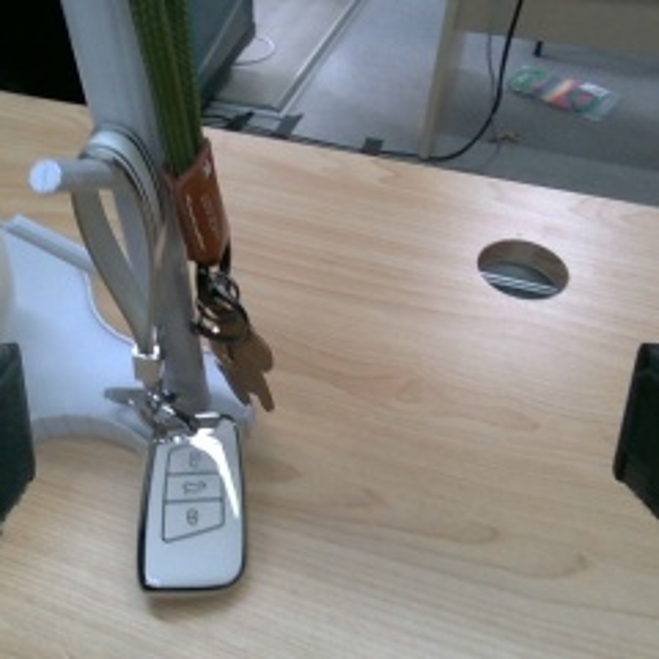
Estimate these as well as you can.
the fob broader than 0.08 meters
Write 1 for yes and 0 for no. 0
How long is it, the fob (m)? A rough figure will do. close to 0.06 meters
